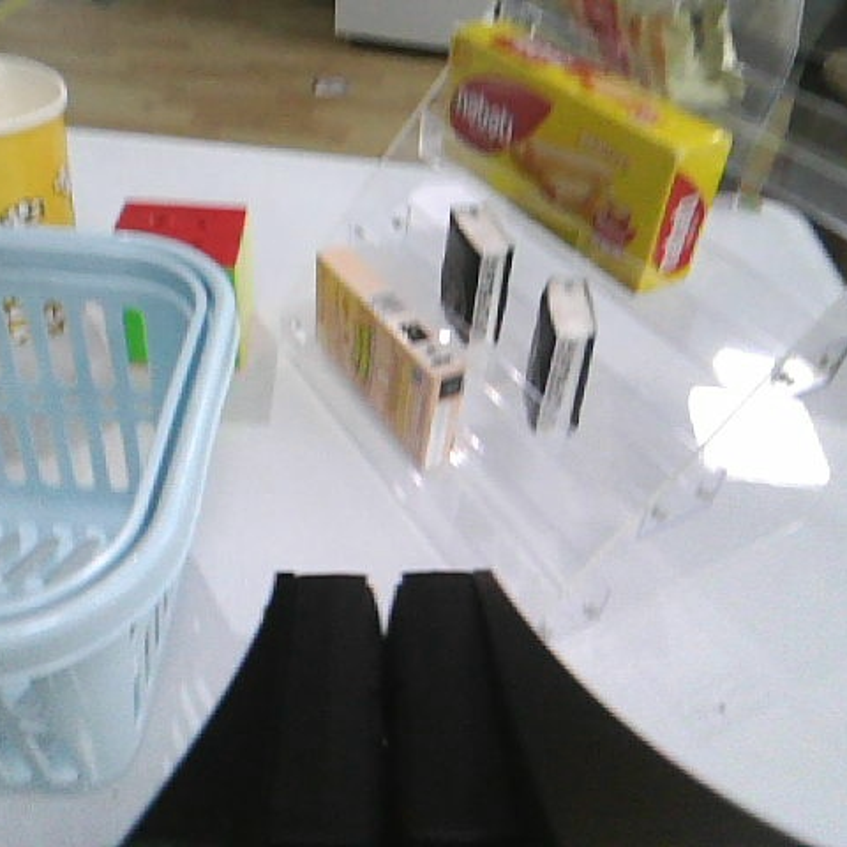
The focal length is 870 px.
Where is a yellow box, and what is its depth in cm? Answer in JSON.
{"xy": [604, 159], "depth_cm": 45.3}
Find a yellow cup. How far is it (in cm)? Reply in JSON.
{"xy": [7, 172], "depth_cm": 53.3}
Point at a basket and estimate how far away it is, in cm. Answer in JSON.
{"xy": [18, 387], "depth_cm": 44.9}
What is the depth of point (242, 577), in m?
0.492
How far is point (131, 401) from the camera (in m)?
0.452
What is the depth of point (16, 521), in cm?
49.7
